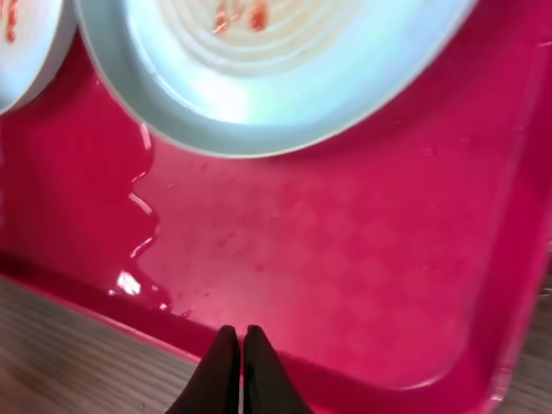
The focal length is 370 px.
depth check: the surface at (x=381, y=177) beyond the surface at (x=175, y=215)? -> No.
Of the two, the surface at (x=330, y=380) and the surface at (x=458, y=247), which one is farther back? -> The surface at (x=330, y=380).
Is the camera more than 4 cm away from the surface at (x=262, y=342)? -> Yes.
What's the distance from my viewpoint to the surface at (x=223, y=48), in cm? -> 17.3 cm.
